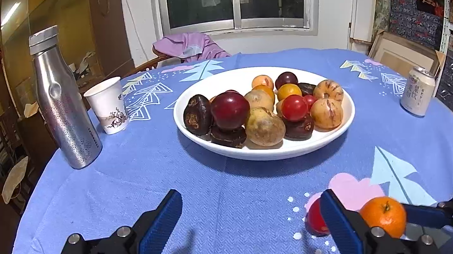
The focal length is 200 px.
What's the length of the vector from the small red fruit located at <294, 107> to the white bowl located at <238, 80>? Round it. Roughly 18 cm
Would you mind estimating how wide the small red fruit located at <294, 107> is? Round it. Roughly 3 cm
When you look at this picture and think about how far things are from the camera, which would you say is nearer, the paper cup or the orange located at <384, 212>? The orange
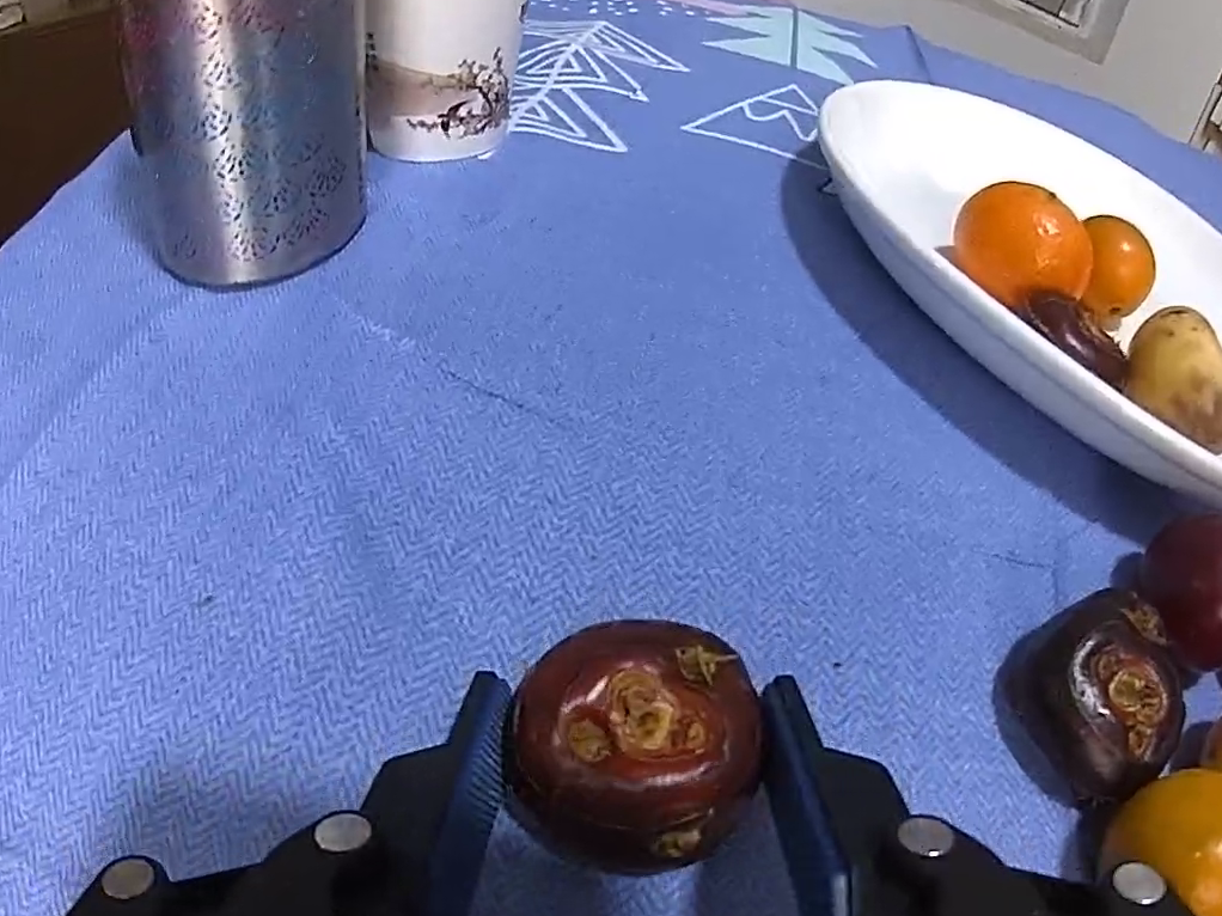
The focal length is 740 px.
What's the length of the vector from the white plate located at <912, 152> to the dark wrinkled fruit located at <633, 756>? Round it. Roughly 28 cm
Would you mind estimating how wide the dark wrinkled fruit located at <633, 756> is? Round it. Roughly 4 cm
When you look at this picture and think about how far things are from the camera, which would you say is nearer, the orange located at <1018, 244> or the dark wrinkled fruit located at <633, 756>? The dark wrinkled fruit
